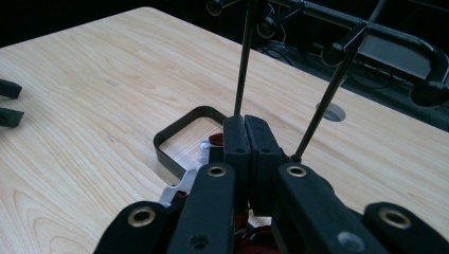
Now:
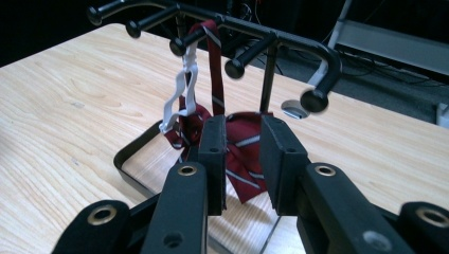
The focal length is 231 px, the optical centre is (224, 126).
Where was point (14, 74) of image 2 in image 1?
[49, 46]
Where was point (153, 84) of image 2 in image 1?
[186, 70]
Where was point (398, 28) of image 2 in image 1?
hidden
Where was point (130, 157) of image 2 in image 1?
[167, 140]
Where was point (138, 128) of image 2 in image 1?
[172, 112]
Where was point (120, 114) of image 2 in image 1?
[154, 97]
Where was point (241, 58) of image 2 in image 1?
[342, 44]
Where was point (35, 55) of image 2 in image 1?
[69, 29]
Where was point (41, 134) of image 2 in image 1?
[76, 108]
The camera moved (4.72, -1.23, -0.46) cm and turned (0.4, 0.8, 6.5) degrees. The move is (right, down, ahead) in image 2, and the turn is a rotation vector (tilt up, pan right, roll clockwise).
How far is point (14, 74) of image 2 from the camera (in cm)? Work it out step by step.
Same point in image 1: (49, 46)
Lens distortion: small
Without the rotation = (49, 46) rotated by (-0.4, -0.8, -6.5) degrees = (36, 68)
Shift in x = 36 - 14 = 22 px
Pixels from centre = 36 - 224 = -188 px
Depth = (focal length * move right - pixels from centre * move ahead) / shift = (231 * 4.72 - (-188) * (-0.46)) / 22 = (1090.32 - 86.48) / 22 = 1003.84 / 22 = 45.6 cm
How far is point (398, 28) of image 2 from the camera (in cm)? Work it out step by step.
Same point in image 1: hidden, so can't triangulate
Depth by eye ≈ 131.8 cm
